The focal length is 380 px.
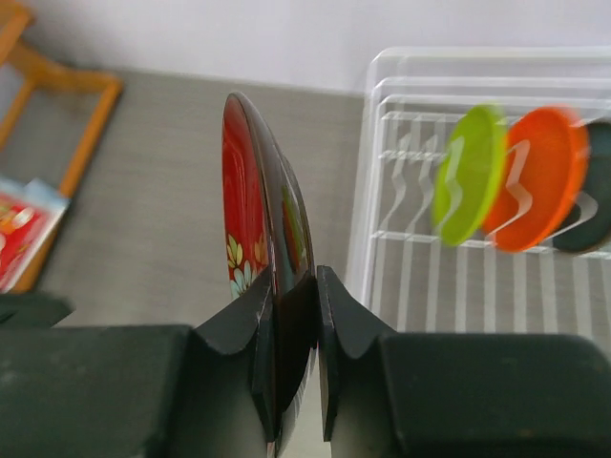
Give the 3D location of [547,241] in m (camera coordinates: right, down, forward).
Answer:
(0.276, 0.015, 0.426)

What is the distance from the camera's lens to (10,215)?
51.4 cm

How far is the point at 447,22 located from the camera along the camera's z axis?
397mm

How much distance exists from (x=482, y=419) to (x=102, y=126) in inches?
26.42

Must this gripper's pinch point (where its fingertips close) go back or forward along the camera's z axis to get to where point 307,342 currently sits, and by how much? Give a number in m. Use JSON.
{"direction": "back", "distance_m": 0.025}

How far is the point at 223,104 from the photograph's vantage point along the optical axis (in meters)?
0.571

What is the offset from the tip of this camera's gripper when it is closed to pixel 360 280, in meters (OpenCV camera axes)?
(0.067, 0.044, 0.298)

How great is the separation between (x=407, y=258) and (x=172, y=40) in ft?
1.485

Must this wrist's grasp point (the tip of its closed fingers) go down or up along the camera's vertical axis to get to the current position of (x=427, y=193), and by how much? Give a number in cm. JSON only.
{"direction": "up", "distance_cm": 6.2}

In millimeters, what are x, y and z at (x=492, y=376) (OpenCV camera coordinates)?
(16, 13, 31)

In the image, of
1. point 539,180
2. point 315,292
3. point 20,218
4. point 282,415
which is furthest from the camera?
point 20,218

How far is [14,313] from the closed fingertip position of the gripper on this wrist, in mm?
227

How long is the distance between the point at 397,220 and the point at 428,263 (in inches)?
2.54

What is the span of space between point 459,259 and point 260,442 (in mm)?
406

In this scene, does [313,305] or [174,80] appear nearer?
[313,305]

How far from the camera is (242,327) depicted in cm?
8.4

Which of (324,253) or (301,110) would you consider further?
(301,110)

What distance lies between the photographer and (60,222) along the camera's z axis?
21.42 inches

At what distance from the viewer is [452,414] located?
1.16 inches

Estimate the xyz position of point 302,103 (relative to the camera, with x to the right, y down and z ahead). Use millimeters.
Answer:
(-7, -184, 549)

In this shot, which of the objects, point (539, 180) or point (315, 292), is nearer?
point (315, 292)

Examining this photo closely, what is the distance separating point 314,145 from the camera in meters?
0.521

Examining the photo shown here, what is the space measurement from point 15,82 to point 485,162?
72.4 centimetres

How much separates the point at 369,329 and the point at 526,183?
1.177 feet

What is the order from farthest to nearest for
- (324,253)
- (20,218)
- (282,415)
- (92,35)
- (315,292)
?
(92,35) > (20,218) > (324,253) > (315,292) > (282,415)

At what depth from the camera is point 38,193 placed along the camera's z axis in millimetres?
530

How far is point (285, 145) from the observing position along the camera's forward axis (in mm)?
528
